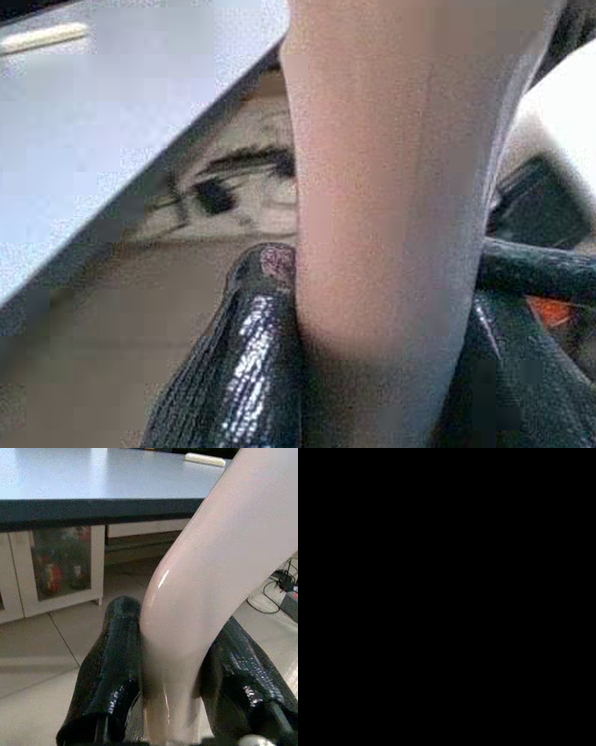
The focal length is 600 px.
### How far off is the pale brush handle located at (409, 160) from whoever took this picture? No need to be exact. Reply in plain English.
I'd say 5 cm.

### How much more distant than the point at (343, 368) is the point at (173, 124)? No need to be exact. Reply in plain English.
36 cm.

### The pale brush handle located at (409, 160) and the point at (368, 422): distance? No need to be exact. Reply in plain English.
Close to 3 cm.

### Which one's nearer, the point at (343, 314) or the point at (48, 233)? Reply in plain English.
Pretty sure it's the point at (343, 314).

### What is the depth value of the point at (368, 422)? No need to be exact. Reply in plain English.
About 7 cm.

